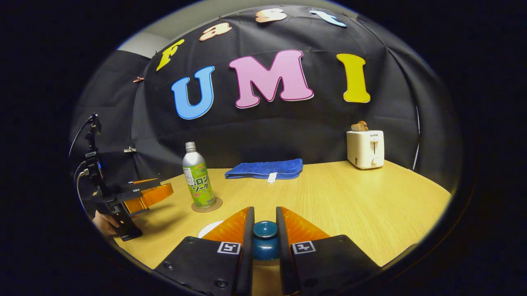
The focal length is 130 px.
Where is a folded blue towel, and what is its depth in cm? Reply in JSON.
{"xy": [265, 168], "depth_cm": 65.3}
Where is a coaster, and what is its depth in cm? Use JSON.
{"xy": [210, 209], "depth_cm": 31.8}
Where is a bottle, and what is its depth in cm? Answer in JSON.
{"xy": [198, 181], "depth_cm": 30.7}
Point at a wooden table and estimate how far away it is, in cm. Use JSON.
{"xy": [350, 205], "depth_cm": 24.6}
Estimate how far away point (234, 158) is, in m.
0.767
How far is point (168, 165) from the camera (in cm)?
76.3
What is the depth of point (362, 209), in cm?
21.4
